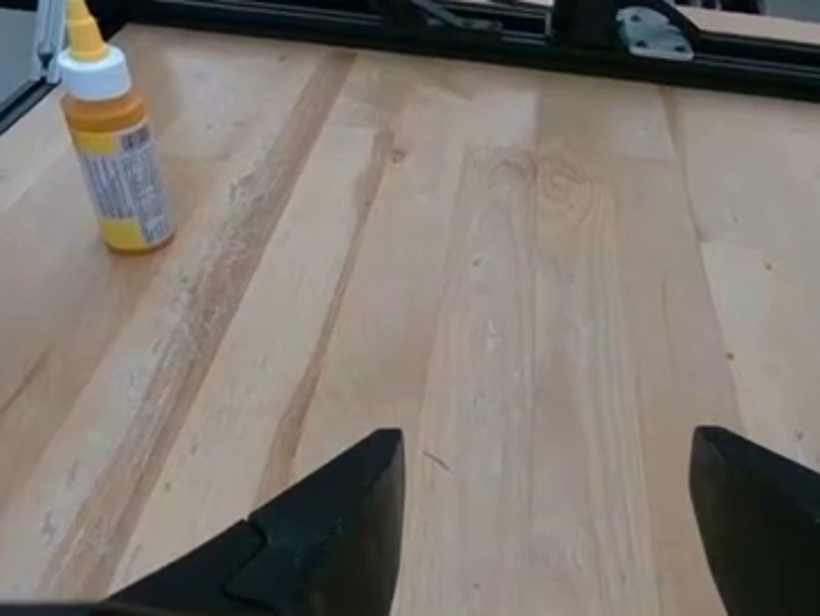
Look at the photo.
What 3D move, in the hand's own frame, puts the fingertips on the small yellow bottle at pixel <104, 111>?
In the end effector's own frame, reaching the small yellow bottle at pixel <104, 111> takes a move of 0.173 m left, 0.036 m up and 0.233 m forward.

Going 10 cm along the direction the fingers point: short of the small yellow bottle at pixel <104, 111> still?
Yes.

